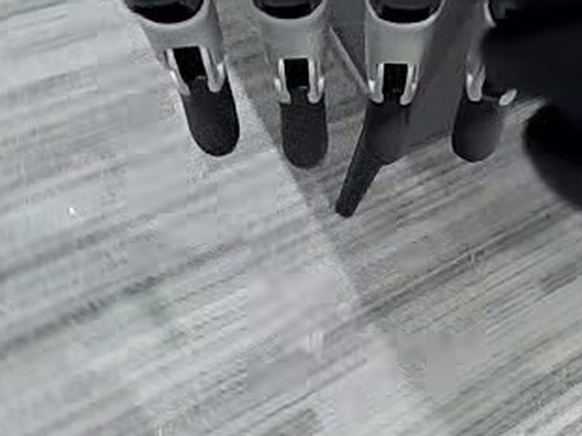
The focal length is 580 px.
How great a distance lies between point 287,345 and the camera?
2.054ft

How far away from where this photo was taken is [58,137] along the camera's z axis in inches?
27.24

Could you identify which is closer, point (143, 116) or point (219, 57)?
point (219, 57)

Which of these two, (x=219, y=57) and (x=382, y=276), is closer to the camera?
(x=219, y=57)

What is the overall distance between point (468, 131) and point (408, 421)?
0.519 metres

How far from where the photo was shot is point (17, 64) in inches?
28.37

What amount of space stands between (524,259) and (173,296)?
41.7 centimetres

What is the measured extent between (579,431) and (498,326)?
151mm

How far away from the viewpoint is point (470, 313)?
2.154ft

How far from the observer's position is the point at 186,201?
677mm

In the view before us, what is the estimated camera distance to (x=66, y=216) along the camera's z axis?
2.162 feet

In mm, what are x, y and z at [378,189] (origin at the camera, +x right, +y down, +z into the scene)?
(107, -33, 707)

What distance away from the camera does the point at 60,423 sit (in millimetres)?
582

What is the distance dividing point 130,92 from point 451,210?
0.399 metres

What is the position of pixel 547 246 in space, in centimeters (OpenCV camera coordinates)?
(32.3, 3.5, 70.0)

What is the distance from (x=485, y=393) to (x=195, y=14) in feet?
1.955

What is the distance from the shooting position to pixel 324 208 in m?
0.689

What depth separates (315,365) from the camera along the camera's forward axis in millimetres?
620

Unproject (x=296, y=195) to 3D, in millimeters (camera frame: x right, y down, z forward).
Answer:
(8, -25, 692)

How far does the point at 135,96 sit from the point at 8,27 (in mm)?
158
